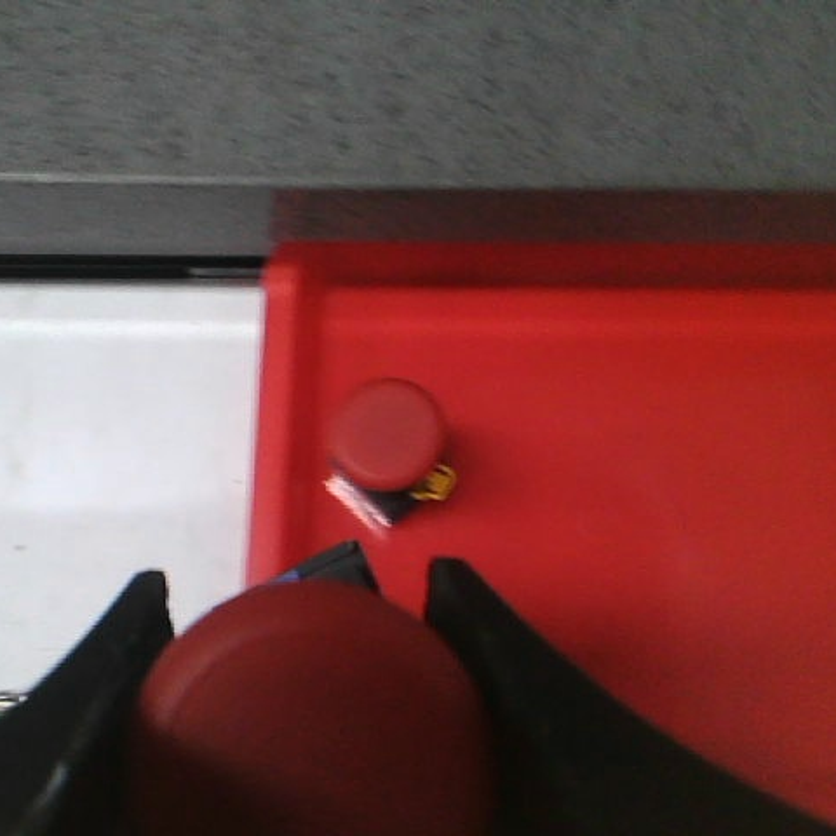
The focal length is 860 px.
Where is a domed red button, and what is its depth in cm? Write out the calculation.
Position in the image: (389, 434)
Endpoints: (348, 476), (429, 395)
Span in pixels = √((429 - 348)² + (476 - 395)²) = 115 px
True span ≈ 3.7 cm
Distance = focal length × true span / span in pixels = 860 × 3.7 / 115 = 27.7 cm
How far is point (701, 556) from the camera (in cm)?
33.3
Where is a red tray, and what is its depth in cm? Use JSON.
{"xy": [648, 399], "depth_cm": 35.5}
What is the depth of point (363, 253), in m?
0.342
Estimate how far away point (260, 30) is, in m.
0.311
